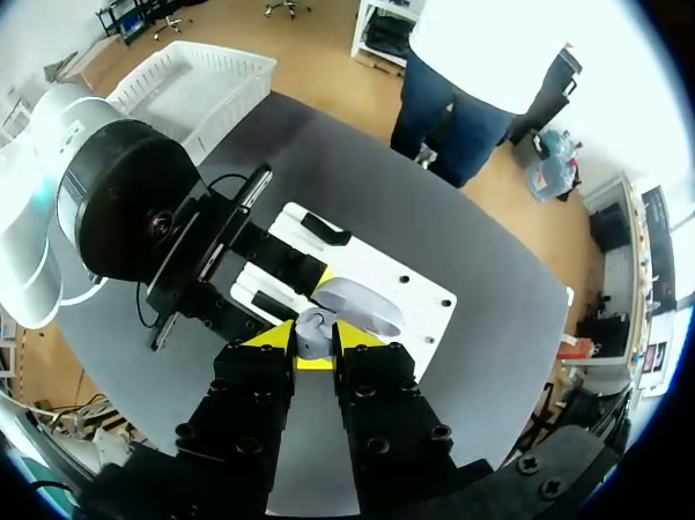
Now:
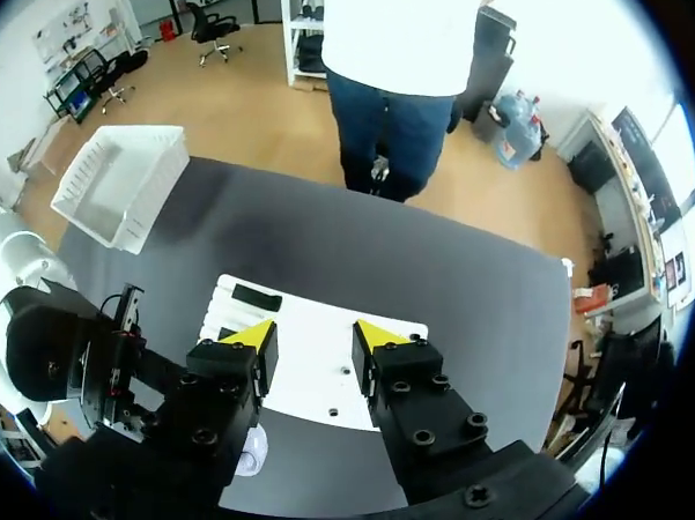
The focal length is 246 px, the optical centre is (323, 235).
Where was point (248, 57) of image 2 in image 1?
[315, 19]
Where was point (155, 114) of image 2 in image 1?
hidden
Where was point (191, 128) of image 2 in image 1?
hidden
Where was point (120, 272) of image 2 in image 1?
hidden
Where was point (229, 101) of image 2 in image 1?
[288, 55]
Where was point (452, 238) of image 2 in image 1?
[488, 232]
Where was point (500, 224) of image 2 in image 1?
hidden
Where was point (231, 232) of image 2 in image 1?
[303, 168]
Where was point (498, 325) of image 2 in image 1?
[507, 320]
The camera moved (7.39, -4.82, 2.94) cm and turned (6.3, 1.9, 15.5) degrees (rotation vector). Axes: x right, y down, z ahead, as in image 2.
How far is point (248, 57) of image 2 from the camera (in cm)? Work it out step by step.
Same point in image 1: (315, 19)
Lens distortion: too large to triangulate
Depth by eye ≈ 200.4 cm
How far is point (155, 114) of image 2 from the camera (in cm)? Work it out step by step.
Same point in image 1: hidden, so can't triangulate
Depth by eye ≈ 165.3 cm
